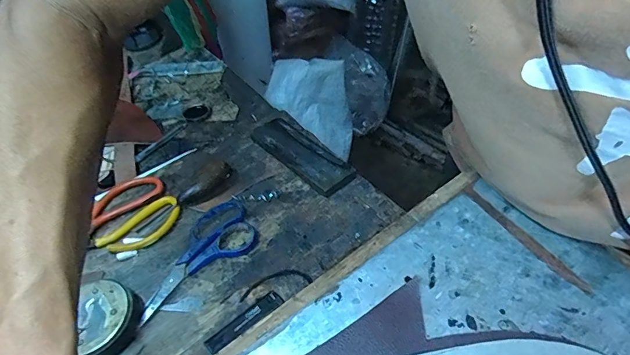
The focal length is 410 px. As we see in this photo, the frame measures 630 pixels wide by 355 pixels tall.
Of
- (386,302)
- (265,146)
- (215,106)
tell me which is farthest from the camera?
(215,106)

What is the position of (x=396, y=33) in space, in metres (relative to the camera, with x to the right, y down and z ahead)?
(0.321, -0.570, 1.628)

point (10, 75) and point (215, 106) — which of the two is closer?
point (10, 75)

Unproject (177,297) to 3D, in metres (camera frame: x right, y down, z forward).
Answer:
(-0.140, 0.122, 0.418)

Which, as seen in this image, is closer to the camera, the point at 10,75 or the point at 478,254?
the point at 10,75

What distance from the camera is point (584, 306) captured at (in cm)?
35.3

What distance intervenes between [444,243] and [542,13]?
253mm

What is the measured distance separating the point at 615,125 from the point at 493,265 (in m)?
0.199

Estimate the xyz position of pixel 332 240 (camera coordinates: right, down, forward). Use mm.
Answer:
(19, 69, 448)

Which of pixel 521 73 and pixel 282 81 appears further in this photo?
pixel 282 81

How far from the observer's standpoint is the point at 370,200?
19.05 inches

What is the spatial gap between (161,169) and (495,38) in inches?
17.68

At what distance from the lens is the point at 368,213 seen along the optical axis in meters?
0.467

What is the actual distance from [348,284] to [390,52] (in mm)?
1442

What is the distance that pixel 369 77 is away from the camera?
1624 millimetres

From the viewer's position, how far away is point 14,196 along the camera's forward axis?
21.6cm

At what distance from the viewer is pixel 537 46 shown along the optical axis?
21.3 cm

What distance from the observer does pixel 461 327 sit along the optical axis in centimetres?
35.2

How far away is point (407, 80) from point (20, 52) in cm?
166.1

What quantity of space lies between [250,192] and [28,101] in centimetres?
28.9

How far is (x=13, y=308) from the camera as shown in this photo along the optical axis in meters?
0.199

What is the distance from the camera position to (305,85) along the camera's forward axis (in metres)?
1.037

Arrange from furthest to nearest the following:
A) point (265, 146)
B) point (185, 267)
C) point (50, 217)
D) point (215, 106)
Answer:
point (215, 106), point (265, 146), point (185, 267), point (50, 217)
